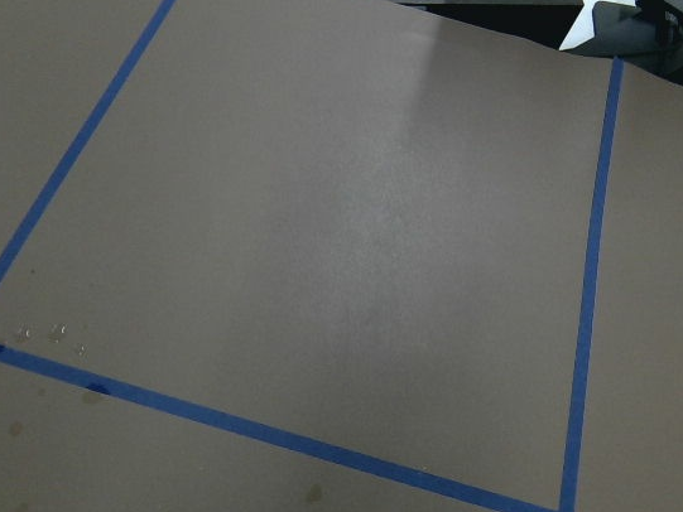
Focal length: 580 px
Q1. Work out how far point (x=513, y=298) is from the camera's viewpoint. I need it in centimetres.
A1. Around 42.4 centimetres.

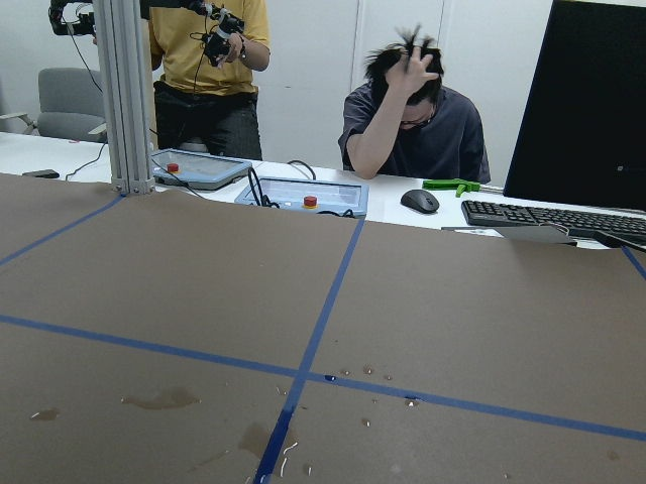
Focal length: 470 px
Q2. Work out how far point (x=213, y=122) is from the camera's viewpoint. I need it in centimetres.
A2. Around 184.9 centimetres.

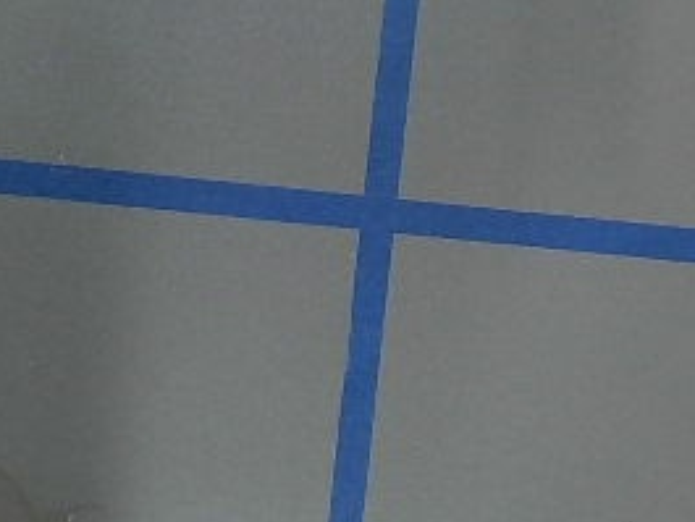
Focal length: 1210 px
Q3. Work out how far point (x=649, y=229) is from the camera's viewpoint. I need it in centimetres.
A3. Around 36.1 centimetres.

